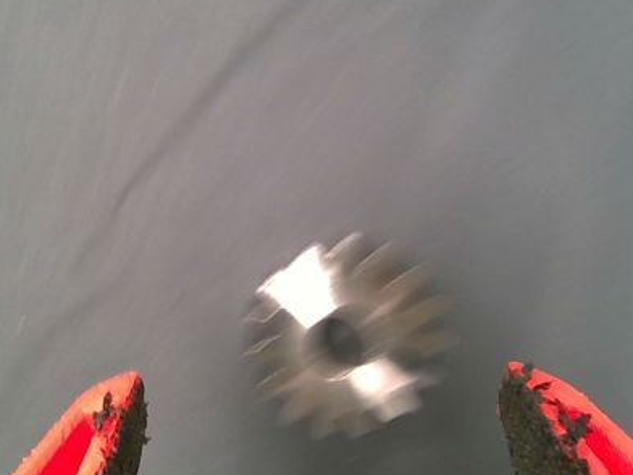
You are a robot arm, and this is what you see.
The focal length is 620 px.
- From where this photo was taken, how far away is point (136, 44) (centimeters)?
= 18.6
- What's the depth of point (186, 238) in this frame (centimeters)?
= 19.3
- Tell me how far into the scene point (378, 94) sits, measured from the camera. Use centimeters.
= 19.3
